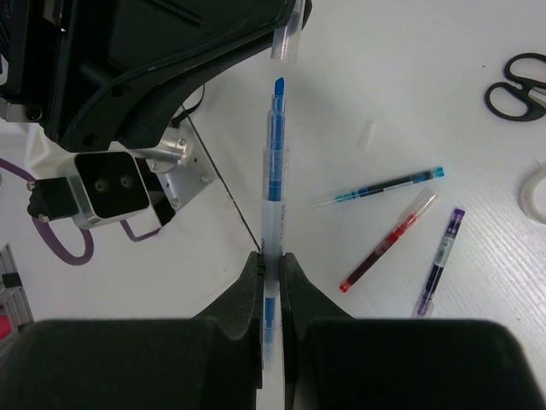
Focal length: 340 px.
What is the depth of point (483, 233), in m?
0.313
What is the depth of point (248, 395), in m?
0.064
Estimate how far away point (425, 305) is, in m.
0.331
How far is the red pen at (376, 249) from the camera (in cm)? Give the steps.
Physical size ≈ 13.9 cm
Edges: (340, 288), (432, 192)
Apparent size = √((432 − 340)² + (288 − 192)²) = 133 px
Distance from the camera = focal length × physical size ÷ apparent size = 340 × 13.9 ÷ 133 = 35.5 cm
